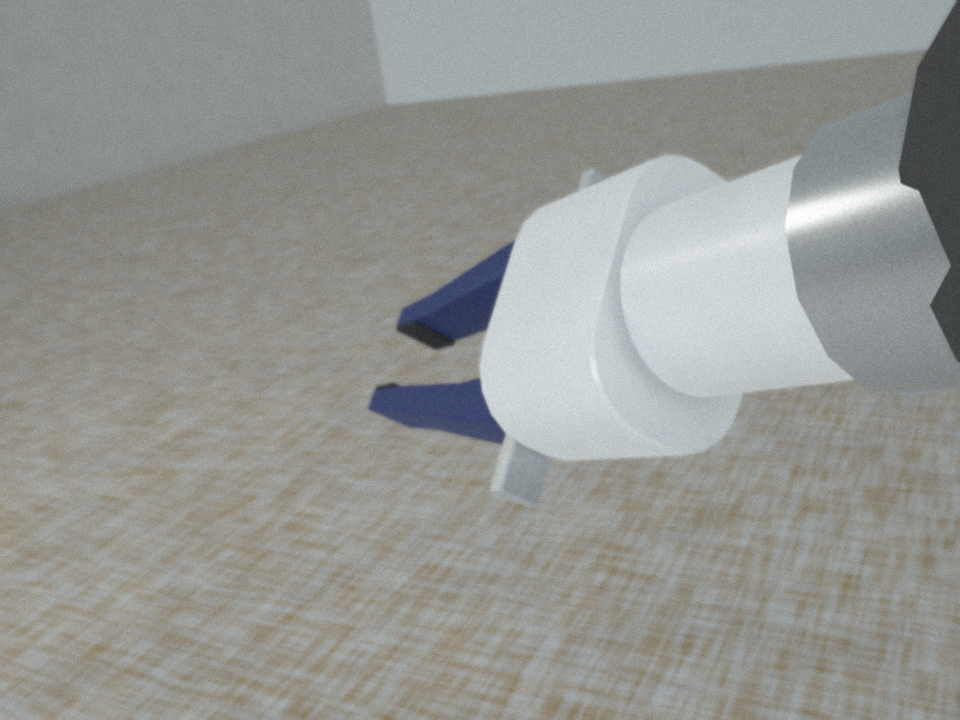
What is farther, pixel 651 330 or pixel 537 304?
pixel 537 304

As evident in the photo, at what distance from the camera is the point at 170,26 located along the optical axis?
13.458 ft

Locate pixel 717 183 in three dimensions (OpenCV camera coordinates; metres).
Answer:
(0.062, -0.046, 0.245)

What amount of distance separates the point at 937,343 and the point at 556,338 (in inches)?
3.60

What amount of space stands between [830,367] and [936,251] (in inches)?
1.63

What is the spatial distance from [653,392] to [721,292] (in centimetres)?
3.9

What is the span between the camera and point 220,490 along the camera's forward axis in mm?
983

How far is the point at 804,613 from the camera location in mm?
664

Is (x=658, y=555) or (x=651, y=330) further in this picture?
(x=658, y=555)

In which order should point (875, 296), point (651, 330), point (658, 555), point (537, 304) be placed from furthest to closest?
point (658, 555) → point (537, 304) → point (651, 330) → point (875, 296)

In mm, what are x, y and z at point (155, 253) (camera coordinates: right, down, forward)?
(-779, -256, 2254)

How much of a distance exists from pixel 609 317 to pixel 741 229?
41mm

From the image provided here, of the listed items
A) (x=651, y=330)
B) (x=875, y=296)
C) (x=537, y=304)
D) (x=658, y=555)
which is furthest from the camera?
(x=658, y=555)

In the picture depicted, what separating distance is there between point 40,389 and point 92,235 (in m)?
1.37

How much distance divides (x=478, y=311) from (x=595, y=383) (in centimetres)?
11.6

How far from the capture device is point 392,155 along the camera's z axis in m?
3.35

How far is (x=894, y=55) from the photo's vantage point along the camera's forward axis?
413.9cm

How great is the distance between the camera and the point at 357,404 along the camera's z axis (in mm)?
1156

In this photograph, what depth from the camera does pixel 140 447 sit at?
1125mm

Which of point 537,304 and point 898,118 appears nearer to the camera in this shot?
point 898,118

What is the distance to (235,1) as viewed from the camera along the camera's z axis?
4.44 metres

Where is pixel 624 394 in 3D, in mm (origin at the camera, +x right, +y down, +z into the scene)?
(34, 8, 220)

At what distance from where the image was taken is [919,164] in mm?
150
